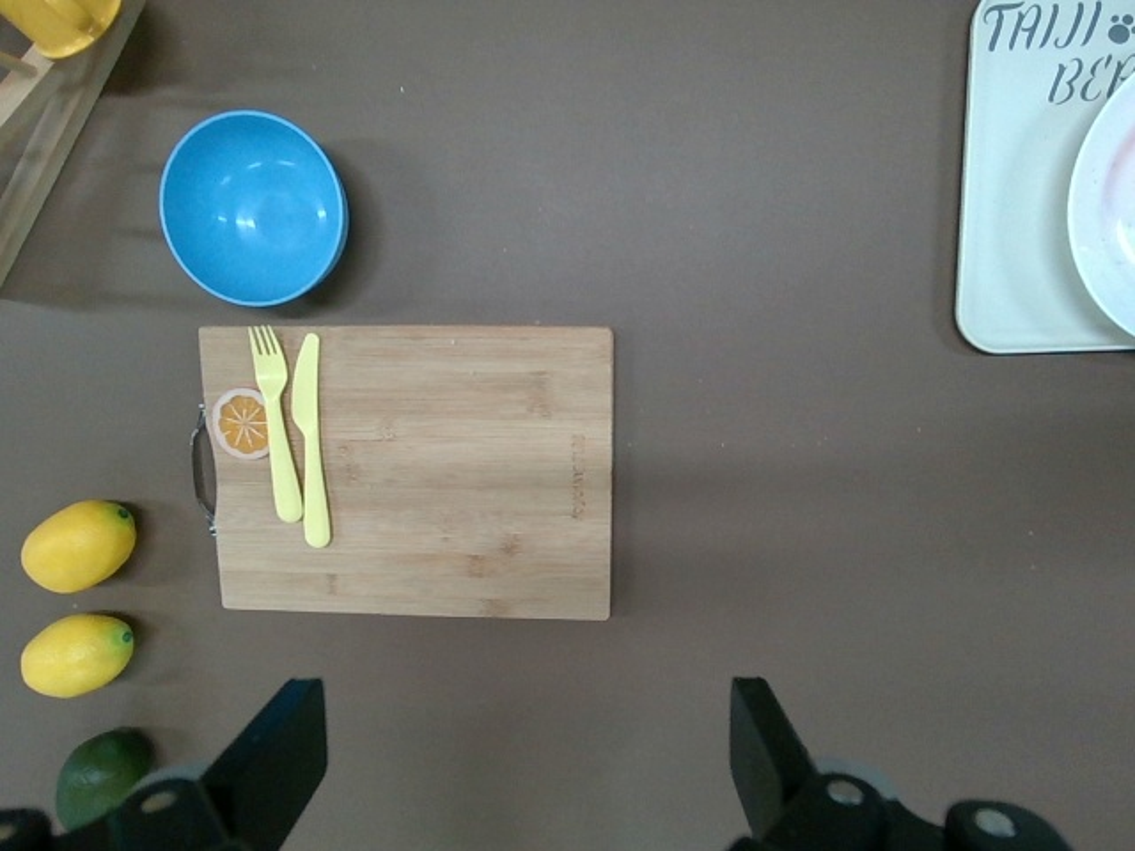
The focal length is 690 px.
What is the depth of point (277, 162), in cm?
51.5
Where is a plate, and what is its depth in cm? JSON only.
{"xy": [1102, 190], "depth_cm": 50.9}
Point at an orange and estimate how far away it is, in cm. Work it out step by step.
Pixel: (238, 412)
Edges: (239, 389), (239, 456)
Size in the image = 456 - 389 = 67 px
Actual size ~ 5.5 cm
Depth = focal length * actual size / size in the image = 690 * 5.5 / 67 = 56.6 cm
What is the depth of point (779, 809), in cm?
11.2
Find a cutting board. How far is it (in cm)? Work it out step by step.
Pixel: (467, 435)
Edges: (215, 468), (610, 474)
Size in the image = sqrt((610 - 215)**2 + (474 - 468)**2) = 395 px
Actual size ~ 32.5 cm
Depth = focal length * actual size / size in the image = 690 * 32.5 / 395 = 56.8 cm
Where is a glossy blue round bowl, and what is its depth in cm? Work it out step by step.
Pixel: (254, 202)
Edges: (187, 273), (317, 143)
Size in the image = sqrt((317 - 187)**2 + (273 - 143)**2) = 184 px
Actual size ~ 13.4 cm
Depth = focal length * actual size / size in the image = 690 * 13.4 / 184 = 50.2 cm
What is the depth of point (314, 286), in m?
0.51
